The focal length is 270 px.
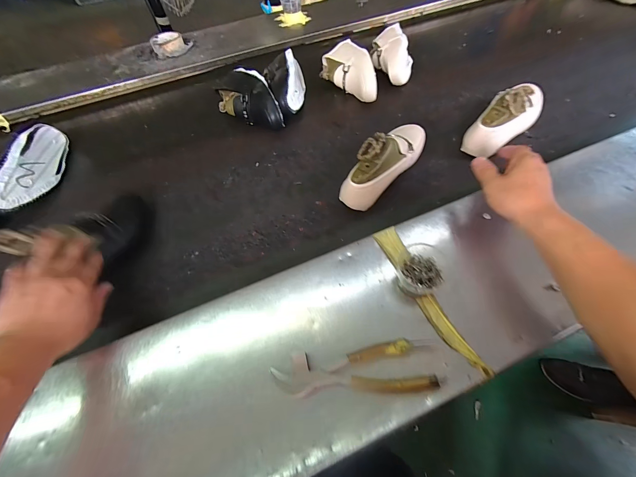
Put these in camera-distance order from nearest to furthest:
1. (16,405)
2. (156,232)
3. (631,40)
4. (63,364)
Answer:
(16,405), (63,364), (156,232), (631,40)

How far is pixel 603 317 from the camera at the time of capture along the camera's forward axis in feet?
0.844

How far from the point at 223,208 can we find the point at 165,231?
0.354ft

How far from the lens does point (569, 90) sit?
2.149 ft

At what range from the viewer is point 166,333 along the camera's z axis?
35.3cm

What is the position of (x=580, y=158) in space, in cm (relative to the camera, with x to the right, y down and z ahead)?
(46.5, -14.2, 48.6)

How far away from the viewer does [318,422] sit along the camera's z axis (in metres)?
0.300

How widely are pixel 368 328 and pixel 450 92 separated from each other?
2.093ft

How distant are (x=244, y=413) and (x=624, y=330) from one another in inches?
14.91

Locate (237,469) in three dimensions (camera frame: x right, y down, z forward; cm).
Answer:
(-8.3, 24.0, 28.3)

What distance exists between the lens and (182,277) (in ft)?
1.446

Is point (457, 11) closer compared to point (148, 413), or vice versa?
point (148, 413)

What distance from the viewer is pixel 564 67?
702 mm

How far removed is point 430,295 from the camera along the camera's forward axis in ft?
1.190

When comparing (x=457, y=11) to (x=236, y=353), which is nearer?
(x=236, y=353)

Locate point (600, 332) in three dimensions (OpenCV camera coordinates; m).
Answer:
(0.270, 0.090, 0.262)

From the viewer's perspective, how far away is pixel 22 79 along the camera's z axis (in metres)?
0.723

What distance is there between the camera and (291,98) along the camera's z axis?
610 mm

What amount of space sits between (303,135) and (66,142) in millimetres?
543

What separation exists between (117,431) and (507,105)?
0.756 meters

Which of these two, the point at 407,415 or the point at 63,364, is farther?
the point at 63,364

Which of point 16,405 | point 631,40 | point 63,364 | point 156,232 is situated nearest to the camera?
point 16,405

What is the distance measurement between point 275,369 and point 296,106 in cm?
55.0
